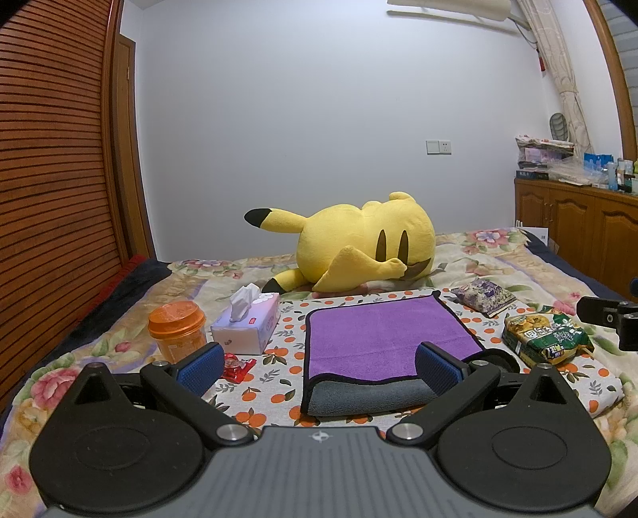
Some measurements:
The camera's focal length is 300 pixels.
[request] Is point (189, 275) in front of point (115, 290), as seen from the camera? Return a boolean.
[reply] false
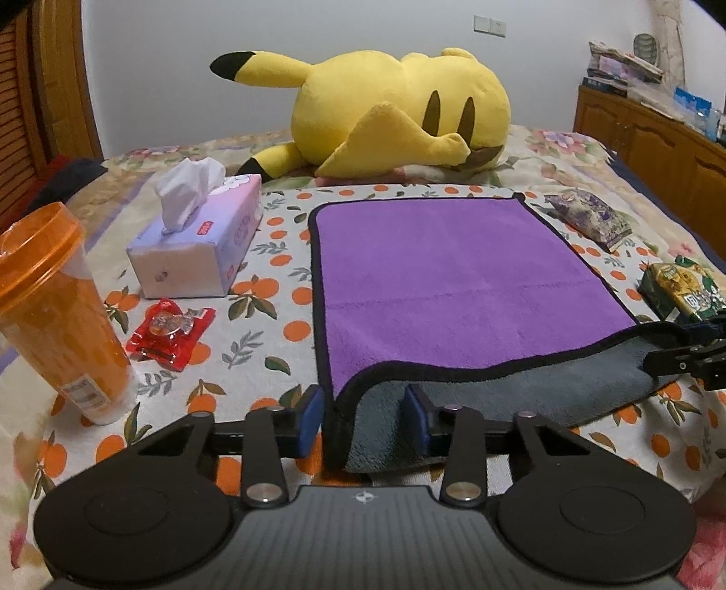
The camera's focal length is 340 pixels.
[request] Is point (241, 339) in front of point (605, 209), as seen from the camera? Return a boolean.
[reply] true
